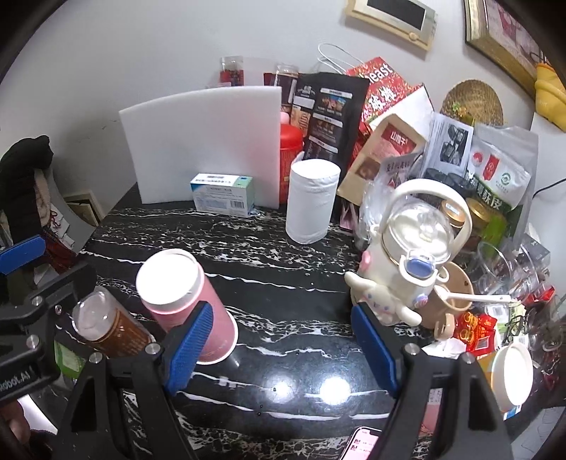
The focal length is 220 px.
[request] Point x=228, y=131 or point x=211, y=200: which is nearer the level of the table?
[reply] Point x=211, y=200
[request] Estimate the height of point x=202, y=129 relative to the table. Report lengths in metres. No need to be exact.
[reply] 0.18 m
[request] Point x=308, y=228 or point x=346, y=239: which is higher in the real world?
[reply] Point x=308, y=228
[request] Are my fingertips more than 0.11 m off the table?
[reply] Yes
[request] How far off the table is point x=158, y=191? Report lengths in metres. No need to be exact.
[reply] 0.03 m
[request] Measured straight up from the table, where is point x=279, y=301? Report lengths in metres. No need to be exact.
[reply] 0.00 m
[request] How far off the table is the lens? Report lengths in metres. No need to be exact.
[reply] 0.28 m
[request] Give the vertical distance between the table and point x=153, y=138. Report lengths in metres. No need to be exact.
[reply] 0.17 m
